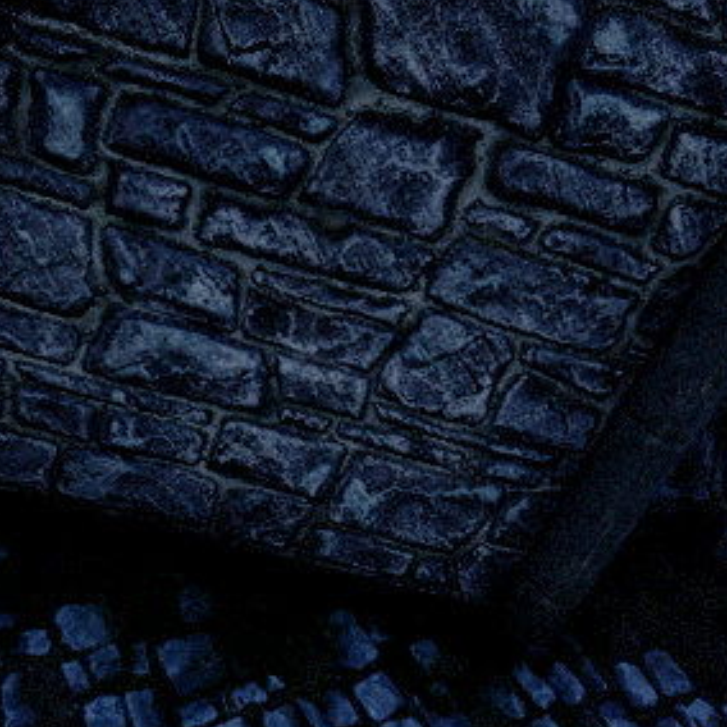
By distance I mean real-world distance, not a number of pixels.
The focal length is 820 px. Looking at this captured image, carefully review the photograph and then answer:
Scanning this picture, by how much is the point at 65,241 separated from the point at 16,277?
35cm

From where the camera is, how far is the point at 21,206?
3.93m

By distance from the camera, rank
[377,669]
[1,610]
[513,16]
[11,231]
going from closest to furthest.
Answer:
1. [513,16]
2. [11,231]
3. [1,610]
4. [377,669]

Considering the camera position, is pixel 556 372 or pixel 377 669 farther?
pixel 377 669

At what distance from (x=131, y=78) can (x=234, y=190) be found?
0.67 m

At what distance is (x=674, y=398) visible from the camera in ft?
14.0

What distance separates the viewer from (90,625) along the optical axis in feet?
14.6

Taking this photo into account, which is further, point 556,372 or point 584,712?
point 584,712

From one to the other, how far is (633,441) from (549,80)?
6.54 ft

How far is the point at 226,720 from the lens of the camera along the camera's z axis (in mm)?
4337

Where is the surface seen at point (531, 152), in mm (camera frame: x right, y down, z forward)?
(766, -974, 3759)

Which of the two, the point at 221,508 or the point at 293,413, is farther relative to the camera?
the point at 221,508

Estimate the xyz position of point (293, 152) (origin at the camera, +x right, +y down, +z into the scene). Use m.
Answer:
(-0.33, -0.98, 3.77)

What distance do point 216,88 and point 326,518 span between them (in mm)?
2646

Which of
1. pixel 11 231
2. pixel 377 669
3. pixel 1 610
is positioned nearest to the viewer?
pixel 11 231

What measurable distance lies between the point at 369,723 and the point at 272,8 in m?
3.71

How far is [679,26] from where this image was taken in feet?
11.3

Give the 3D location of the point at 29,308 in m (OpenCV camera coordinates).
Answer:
(-1.75, -0.29, 4.25)

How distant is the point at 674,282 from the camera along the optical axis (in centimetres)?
413

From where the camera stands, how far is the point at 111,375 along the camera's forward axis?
448 centimetres

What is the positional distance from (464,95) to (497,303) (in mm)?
1079

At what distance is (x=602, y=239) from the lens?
3997 mm

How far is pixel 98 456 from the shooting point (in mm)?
4806
